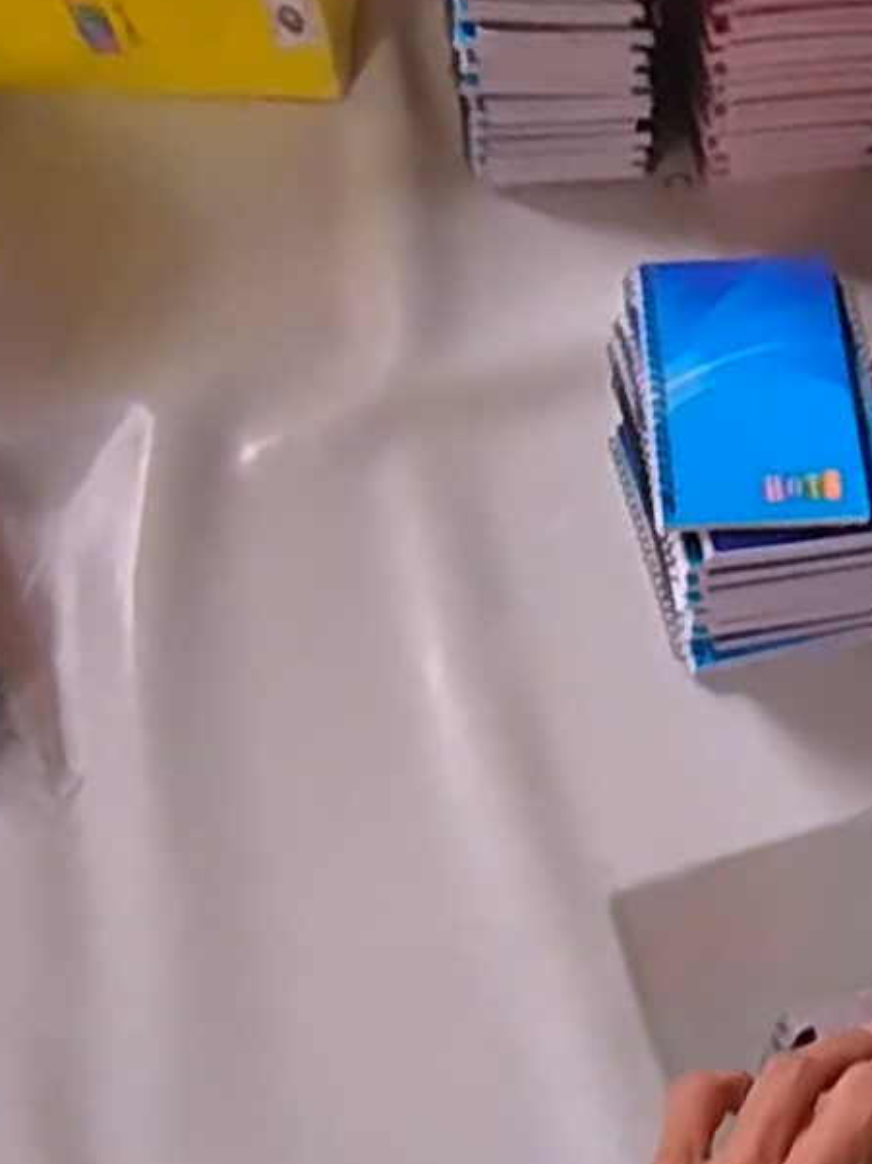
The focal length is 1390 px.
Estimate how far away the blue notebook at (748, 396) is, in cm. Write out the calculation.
Edge pixels: (748, 260), (748, 531)
Physical span ~ 11.0 cm
Apparent span = 531 - 260 = 271 px
Depth = focal length * physical span / apparent span = 1390 * 11.0 / 271 = 56.4 cm
